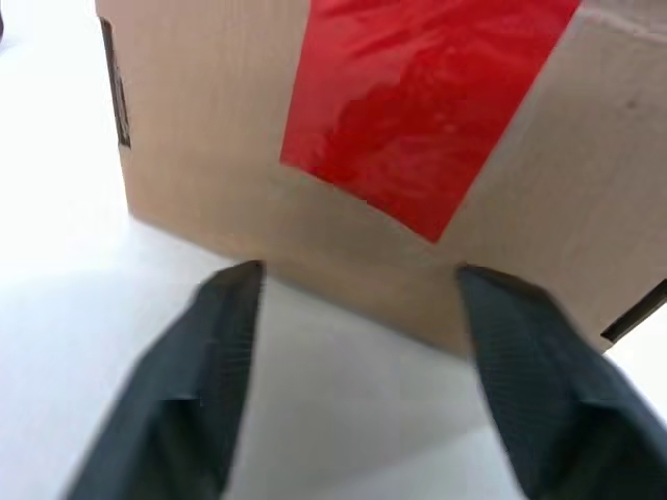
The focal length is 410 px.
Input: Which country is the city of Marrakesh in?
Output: Morocco
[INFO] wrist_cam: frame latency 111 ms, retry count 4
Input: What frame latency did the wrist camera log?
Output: The logged frame latency was 111 ms.
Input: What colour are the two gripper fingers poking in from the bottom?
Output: Dark grey or black
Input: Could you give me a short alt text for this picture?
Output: A robot gripper's two dark fingers reach toward a brown cardboard box with a shiny red patch on its side.
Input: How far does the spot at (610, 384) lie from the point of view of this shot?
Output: 6.2 cm.
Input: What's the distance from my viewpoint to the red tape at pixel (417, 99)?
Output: 7.4 cm.
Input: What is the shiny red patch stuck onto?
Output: The shiny red patch is on the side of a cardboard box.
